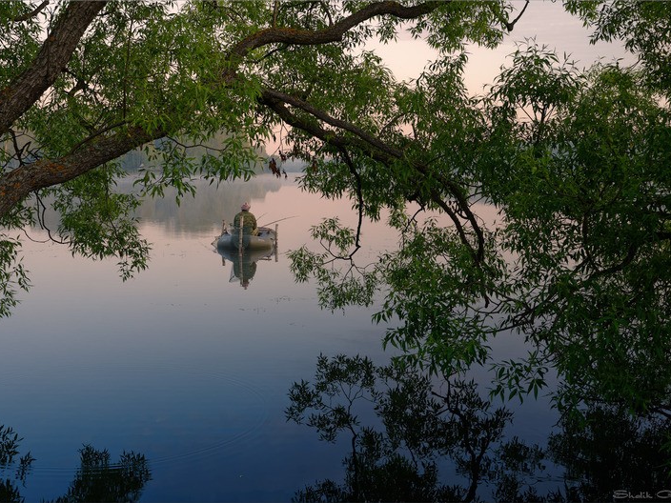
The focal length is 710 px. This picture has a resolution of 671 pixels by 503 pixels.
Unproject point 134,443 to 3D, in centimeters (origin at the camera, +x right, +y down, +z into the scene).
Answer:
(-291, 279, 1024)

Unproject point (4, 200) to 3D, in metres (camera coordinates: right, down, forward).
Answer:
(-3.30, -0.51, 7.01)

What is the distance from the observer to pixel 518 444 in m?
10.5

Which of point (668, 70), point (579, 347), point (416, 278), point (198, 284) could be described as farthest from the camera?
point (198, 284)

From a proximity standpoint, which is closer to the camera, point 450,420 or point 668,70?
point 668,70

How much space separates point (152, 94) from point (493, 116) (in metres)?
4.52

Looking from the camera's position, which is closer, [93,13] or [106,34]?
[93,13]

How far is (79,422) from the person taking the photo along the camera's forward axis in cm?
1119

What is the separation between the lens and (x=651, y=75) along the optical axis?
9427mm

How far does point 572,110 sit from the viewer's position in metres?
8.58

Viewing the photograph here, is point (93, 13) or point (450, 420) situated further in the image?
point (450, 420)

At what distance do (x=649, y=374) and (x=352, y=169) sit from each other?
16.5 ft

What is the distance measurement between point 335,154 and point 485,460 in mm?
5081

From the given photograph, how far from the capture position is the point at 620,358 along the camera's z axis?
7.10 meters

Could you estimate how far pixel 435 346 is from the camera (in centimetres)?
659

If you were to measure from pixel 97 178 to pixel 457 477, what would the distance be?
743 centimetres

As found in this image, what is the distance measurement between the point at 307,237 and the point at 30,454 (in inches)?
1173

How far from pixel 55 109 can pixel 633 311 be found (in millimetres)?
8917

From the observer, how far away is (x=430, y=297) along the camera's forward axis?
22.9 feet

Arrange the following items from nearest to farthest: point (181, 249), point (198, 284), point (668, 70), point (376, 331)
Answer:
point (668, 70) → point (376, 331) → point (198, 284) → point (181, 249)

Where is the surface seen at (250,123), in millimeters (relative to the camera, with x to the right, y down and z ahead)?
(-910, -1368, 7550)

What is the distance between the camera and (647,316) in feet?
20.0

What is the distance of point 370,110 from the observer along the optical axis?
1131 centimetres
